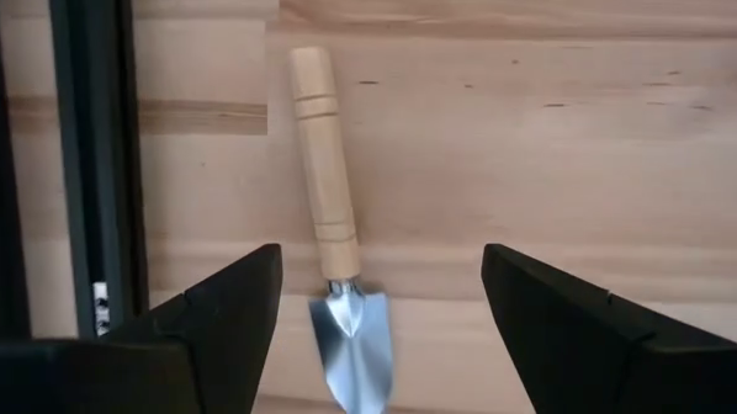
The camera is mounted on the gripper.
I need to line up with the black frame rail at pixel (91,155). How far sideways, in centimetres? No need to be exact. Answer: 11 cm to the left
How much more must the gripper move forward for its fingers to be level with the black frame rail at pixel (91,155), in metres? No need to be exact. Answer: 0.05 m
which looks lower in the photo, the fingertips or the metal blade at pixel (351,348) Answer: the metal blade at pixel (351,348)
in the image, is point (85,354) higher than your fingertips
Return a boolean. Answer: false
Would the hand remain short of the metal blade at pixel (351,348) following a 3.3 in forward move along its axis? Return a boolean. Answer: false
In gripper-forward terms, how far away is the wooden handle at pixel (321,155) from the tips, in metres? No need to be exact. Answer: 0.06 m
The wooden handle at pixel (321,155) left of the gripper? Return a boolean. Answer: true
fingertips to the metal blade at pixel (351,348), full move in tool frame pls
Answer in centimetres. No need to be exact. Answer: 1 cm to the left; 7 cm down; 5 cm forward
